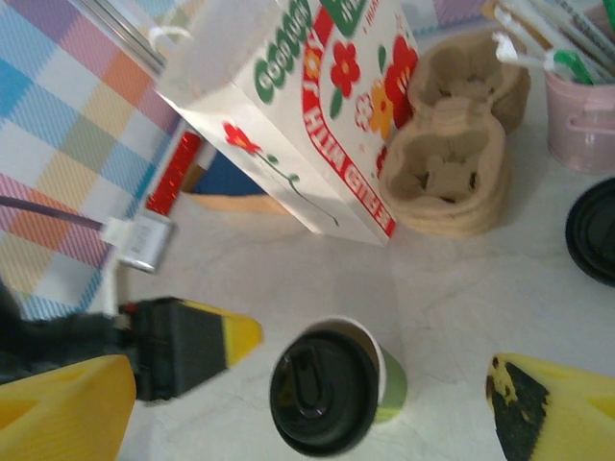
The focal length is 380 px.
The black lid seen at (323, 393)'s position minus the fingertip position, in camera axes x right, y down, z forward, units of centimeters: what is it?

(1.3, 7.9, 17.2)

